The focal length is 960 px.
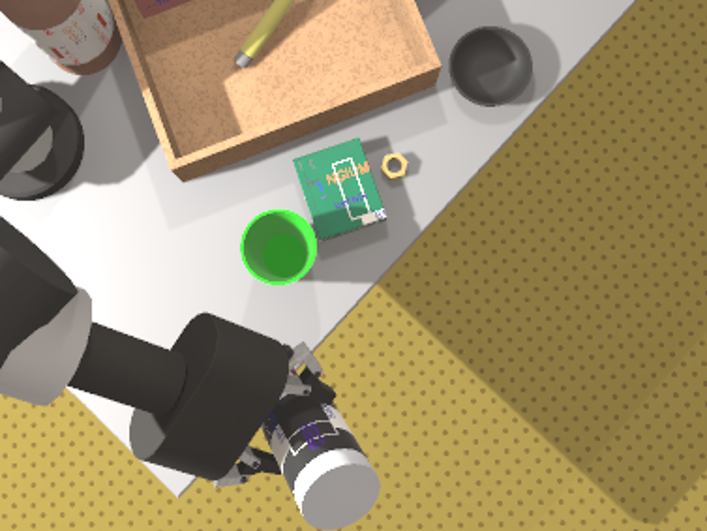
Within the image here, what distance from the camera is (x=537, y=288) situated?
1.902 m

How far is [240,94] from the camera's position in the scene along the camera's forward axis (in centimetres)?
105.9

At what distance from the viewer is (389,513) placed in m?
1.865

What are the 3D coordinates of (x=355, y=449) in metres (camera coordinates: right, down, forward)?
(0.001, 0.121, 0.641)

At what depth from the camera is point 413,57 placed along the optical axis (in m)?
1.063

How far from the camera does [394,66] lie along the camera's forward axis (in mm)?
1062

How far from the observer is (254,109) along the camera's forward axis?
1058mm

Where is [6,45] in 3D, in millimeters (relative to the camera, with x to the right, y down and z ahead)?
(-397, -251, 1068)

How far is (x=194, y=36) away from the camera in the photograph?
1.065 meters

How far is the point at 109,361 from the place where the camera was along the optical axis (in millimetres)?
576

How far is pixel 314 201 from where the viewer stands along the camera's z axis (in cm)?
102.4
